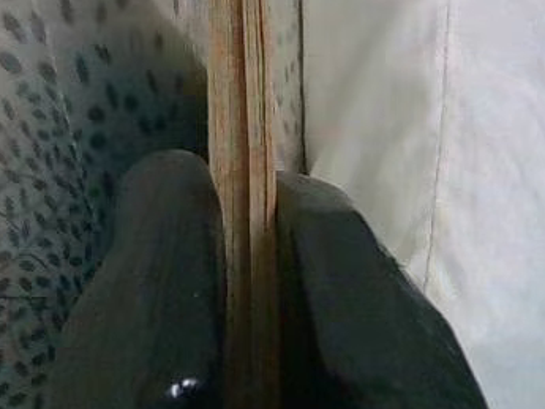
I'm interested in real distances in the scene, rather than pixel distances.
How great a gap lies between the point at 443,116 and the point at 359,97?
5.5cm

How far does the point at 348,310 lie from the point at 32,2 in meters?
0.113

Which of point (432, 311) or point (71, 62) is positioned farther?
point (71, 62)

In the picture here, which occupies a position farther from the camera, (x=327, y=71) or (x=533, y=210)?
(x=327, y=71)

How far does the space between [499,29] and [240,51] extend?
0.283 meters

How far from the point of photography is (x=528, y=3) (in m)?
0.355

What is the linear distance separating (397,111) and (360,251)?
279mm

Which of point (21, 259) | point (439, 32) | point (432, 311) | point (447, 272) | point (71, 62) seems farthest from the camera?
point (439, 32)

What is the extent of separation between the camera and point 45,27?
0.145 metres

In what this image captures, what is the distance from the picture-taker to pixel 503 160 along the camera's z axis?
12.31 inches

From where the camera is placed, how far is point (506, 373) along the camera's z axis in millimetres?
276

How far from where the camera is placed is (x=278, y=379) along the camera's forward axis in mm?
81

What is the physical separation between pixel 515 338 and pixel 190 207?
0.237 metres

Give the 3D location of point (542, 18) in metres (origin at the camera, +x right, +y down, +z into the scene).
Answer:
(0.143, -0.100, 0.354)

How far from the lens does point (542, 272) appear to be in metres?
0.296

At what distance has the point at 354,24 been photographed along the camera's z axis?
39.0 cm

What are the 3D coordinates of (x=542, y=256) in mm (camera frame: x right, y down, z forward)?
(116, 22, 299)

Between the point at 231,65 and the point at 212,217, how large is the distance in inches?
1.14

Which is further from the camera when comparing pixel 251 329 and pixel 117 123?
pixel 117 123

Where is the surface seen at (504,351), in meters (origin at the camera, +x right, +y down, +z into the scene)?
(0.092, 0.058, 0.278)

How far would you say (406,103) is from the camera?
1.126ft

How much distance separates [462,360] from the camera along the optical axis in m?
0.069

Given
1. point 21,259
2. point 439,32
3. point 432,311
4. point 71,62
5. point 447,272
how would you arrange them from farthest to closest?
point 439,32
point 447,272
point 71,62
point 21,259
point 432,311
